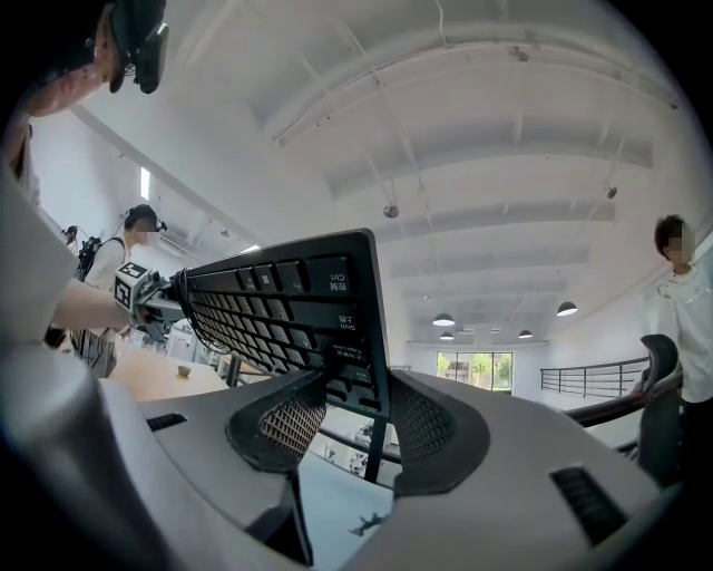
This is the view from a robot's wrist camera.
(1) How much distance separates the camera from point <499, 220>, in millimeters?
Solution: 2460
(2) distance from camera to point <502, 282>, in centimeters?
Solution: 376.1
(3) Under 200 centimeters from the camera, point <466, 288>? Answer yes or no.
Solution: no
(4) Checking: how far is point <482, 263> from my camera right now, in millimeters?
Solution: 3556
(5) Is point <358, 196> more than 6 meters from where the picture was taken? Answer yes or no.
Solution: no
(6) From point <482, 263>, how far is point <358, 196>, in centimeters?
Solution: 334.7
